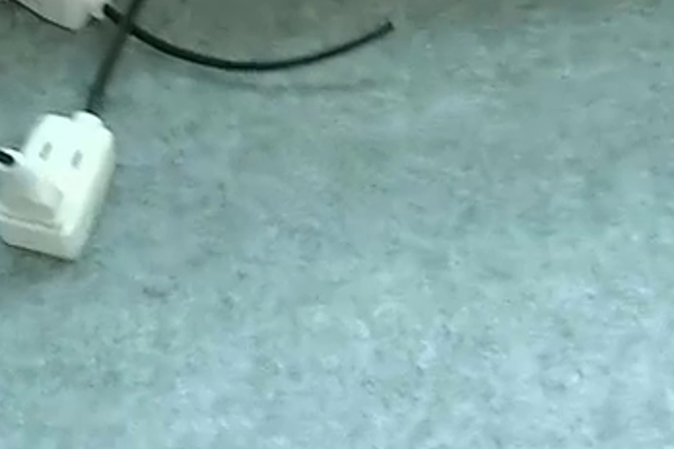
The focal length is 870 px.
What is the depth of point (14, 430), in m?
0.293
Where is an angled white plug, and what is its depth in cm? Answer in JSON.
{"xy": [51, 195], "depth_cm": 30.3}
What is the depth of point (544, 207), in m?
0.359
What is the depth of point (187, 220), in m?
0.340
